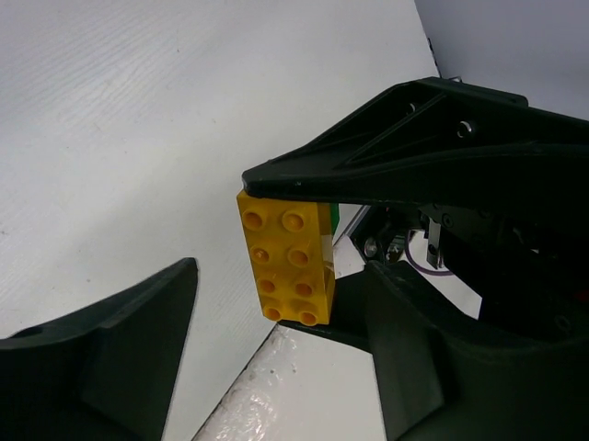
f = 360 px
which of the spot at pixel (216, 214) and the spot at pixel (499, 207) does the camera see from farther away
the spot at pixel (216, 214)
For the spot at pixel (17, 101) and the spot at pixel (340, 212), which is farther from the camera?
the spot at pixel (340, 212)
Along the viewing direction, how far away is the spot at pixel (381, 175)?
11.2 cm
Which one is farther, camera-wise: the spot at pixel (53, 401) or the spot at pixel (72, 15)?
the spot at pixel (72, 15)
